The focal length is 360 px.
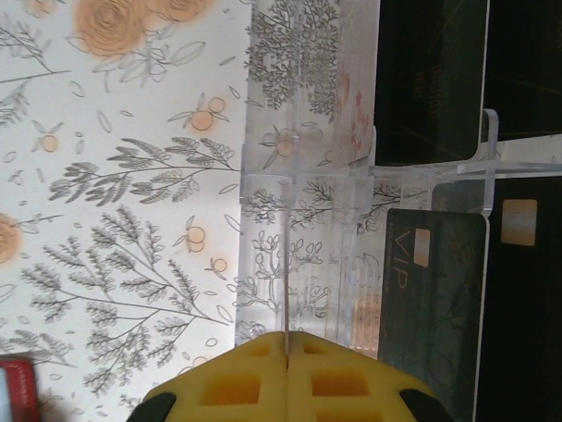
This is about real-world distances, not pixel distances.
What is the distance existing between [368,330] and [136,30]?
0.199 m

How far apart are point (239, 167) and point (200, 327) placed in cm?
8.7

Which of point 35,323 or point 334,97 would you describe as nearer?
point 334,97

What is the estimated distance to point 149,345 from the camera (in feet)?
0.642

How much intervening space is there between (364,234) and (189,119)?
0.108 meters

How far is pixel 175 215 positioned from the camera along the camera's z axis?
0.192 meters

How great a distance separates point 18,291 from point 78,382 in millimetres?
62

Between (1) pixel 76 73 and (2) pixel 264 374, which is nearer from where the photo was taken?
(2) pixel 264 374

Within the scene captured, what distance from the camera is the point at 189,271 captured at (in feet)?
0.630

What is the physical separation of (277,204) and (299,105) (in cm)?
5.1

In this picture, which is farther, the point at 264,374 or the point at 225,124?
the point at 225,124

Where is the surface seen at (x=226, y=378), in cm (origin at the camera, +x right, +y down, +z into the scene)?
(-1.1, 3.3, 7.0)

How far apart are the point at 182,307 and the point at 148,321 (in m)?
0.021

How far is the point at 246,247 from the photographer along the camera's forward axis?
0.617 feet

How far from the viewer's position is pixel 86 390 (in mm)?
201

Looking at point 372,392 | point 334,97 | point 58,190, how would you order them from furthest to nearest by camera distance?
point 58,190 > point 334,97 > point 372,392

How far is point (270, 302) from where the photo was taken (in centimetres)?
18.7

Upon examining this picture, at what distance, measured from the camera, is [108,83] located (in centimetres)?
19.6

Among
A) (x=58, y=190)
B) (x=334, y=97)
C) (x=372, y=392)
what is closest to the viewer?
(x=372, y=392)

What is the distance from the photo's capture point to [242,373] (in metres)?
0.070

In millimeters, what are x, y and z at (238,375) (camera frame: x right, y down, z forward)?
(-8, 32, 70)

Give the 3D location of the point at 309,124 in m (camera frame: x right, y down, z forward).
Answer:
(0.014, -0.044, 0.182)

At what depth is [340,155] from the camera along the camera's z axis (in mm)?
181
